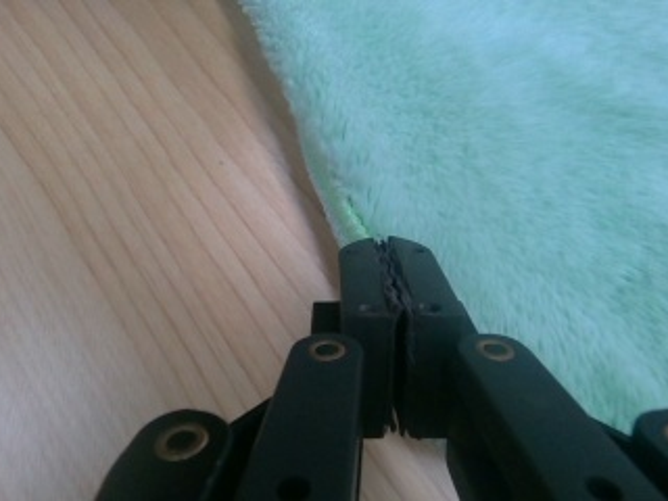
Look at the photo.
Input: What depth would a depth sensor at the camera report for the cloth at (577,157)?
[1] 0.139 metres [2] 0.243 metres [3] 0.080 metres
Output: [1]
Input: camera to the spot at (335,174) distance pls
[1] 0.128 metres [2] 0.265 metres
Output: [1]
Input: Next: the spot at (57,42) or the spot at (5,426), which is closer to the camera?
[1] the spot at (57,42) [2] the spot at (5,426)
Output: [2]
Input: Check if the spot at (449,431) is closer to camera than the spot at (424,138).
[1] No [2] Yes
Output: [2]
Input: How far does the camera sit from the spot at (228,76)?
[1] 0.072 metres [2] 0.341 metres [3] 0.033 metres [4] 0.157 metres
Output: [4]
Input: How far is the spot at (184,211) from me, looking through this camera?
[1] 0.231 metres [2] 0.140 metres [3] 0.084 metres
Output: [2]
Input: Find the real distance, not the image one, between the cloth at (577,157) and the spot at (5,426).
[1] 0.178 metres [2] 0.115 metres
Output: [1]
